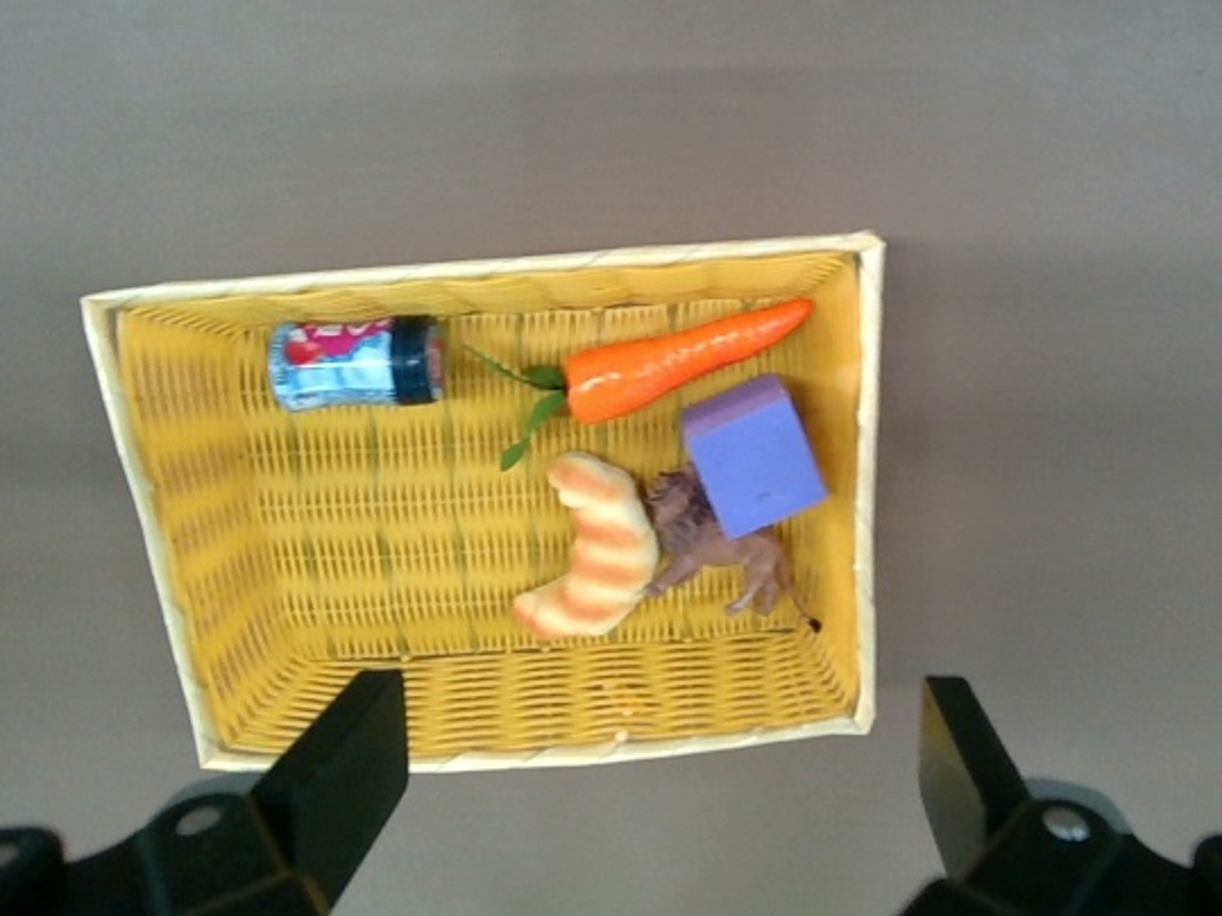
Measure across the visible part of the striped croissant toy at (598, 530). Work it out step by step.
Actual size ≈ 10.1 cm
Edge pixels: (572, 633), (614, 468)
Size in pixels = √((614 − 572)² + (633 − 468)²) = 170 px
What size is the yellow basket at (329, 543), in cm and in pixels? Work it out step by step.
Actual size ≈ 38.4 cm
Edge pixels: (146, 542), (872, 486)
Size in pixels = √((872 − 146)² + (542 − 486)²) = 728 px
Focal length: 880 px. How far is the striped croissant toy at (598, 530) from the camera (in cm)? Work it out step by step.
Distance from the camera = focal length × actual size ÷ size in pixels = 880 × 10.1 ÷ 170 = 52.3 cm
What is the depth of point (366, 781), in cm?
13.3
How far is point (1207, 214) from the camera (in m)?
0.512
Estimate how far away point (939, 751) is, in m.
0.134
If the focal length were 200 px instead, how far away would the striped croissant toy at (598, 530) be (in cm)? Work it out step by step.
Distance from the camera = focal length × actual size ÷ size in pixels = 200 × 10.1 ÷ 170 = 11.9 cm
